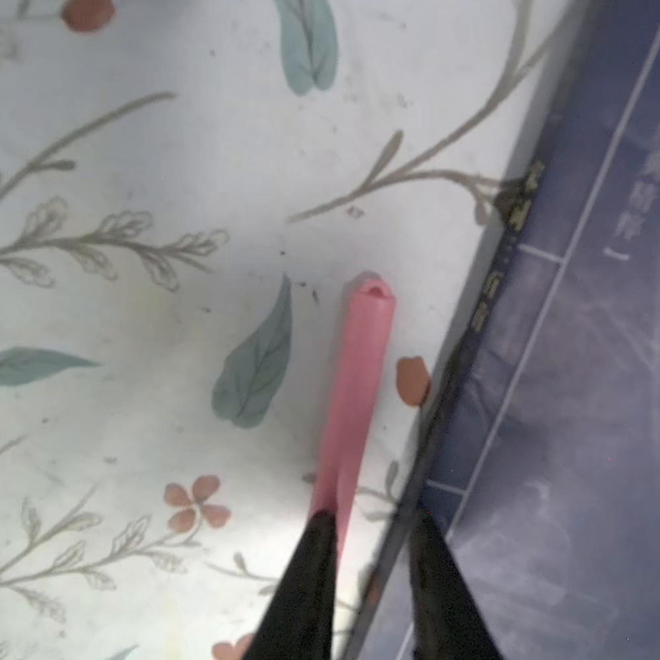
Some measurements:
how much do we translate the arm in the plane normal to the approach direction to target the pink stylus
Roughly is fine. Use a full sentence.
To center the pink stylus on the tool axis, the gripper moves 2 millimeters left and 45 millimeters up.

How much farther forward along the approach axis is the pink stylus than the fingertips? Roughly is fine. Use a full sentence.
In the gripper's forward direction, the gap from the tips to the pink stylus measures 14 millimeters.

